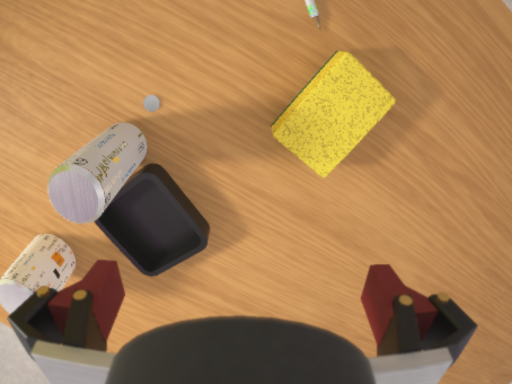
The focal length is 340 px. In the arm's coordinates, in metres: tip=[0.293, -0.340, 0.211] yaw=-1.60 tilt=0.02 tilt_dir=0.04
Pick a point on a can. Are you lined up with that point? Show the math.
Can: pixel (96, 173)
Going straight down, the gripper lands at: (245, 120)
Error right in the picture ≈ -0.114 m
Error up in the picture ≈ -0.008 m
Picture right, in the arm's axes = (cos(yaw), sin(yaw)) = (cos(-1.60), sin(-1.60)) = (-0.029, -1.000)
Picture up, in the arm's axes = (-sin(yaw), cos(yaw)) = (1.000, -0.029)
Move = error right · picture right + error up · picture up = -0.114 · (-0.029, -1.000) + (-0.008) · (1.000, -0.029) = (-0.005, 0.114) m
Target = tip + move = (0.293, -0.340) + (-0.005, 0.114) = (0.288, -0.226) m
Distance to move = √((-0.005)² + 0.114²) = 0.114 m
Lined up (within 0.02 m)? 0.114 ≥ 0.02, so no
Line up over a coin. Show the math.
Coin: pixel (151, 103)
Going straight down, the gripper lands at: (245, 120)
Error right in the picture ≈ -0.100 m
Error up in the picture ≈ 0.021 m
Picture right, in the arm's axes = (cos(yaw), sin(yaw)) = (cos(-1.60), sin(-1.60)) = (-0.029, -1.000)
Picture up, in the arm's axes = (-sin(yaw), cos(yaw)) = (1.000, -0.029)
Move = error right · picture right + error up · picture up = -0.100 · (-0.029, -1.000) + 0.021 · (1.000, -0.029) = (0.024, 0.099) m
Target = tip + move = (0.293, -0.340) + (0.024, 0.099) = (0.317, -0.241) m
Distance to move = √(0.024² + 0.099²) = 0.102 m
Already lined up (within 0.02 m)? 0.102 ≥ 0.02, so no
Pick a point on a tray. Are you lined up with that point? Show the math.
Tray: pixel (153, 221)
Going straight down, the gripper lands at: (245, 120)
Error right in the picture ≈ -0.111 m
Error up in the picture ≈ -0.123 m
Picture right, in the arm's axes = (cos(yaw), sin(yaw)) = (cos(-1.60), sin(-1.60)) = (-0.029, -1.000)
Picture up, in the arm's axes = (-sin(yaw), cos(yaw)) = (1.000, -0.029)
Move = error right · picture right + error up · picture up = -0.111 · (-0.029, -1.000) + (-0.123) · (1.000, -0.029) = (-0.120, 0.115) m
Target = tip + move = (0.293, -0.340) + (-0.120, 0.115) = (0.173, -0.225) m
Distance to move = √((-0.120)² + 0.115²) = 0.166 m
Lined up (within 0.02 m)? 0.166 ≥ 0.02, so no
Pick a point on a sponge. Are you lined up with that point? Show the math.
Sponge: pixel (332, 113)
Going straight down, the gripper lands at: (245, 120)
Error right in the picture ≈ 0.081 m
Error up in the picture ≈ 0.018 m
Picture right, in the arm's axes = (cos(yaw), sin(yaw)) = (cos(-1.60), sin(-1.60)) = (-0.029, -1.000)
Picture up, in the arm's axes = (-sin(yaw), cos(yaw)) = (1.000, -0.029)
Move = error right · picture right + error up · picture up = 0.081 · (-0.029, -1.000) + 0.018 · (1.000, -0.029) = (0.016, -0.082) m
Target = tip + move = (0.293, -0.340) + (0.016, -0.082) = (0.309, -0.422) m
Distance to move = √(0.016² + (-0.082)²) = 0.084 m
Lined up (within 0.02 m)? 0.084 ≥ 0.02, so no
